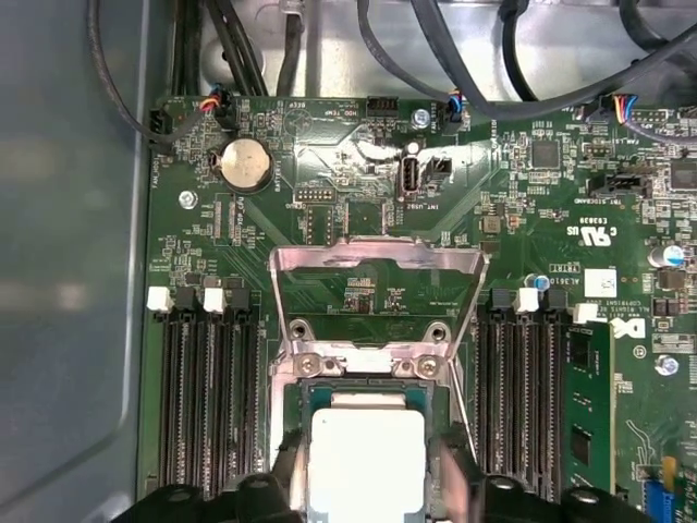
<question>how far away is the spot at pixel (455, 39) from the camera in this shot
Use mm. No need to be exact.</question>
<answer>196 mm</answer>
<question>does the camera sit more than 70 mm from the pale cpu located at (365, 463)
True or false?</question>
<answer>true</answer>
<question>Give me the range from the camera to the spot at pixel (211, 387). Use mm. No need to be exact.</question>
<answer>171 mm</answer>
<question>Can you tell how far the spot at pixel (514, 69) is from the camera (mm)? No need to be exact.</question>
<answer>184 mm</answer>
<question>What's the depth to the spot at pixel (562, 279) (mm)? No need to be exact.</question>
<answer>176 mm</answer>
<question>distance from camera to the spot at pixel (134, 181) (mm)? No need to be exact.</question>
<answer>170 mm</answer>
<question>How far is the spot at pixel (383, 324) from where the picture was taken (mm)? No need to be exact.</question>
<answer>175 mm</answer>
